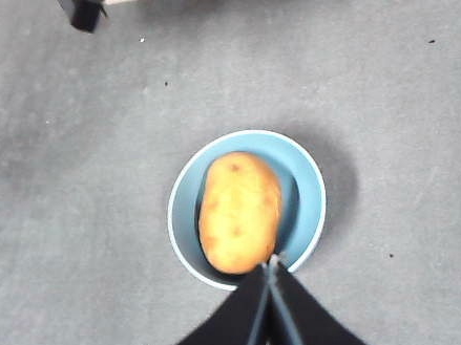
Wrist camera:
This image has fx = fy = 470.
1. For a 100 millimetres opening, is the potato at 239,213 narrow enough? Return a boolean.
true
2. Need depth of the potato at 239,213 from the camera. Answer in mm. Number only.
331
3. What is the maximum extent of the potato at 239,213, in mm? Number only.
89
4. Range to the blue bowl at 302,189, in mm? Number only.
371
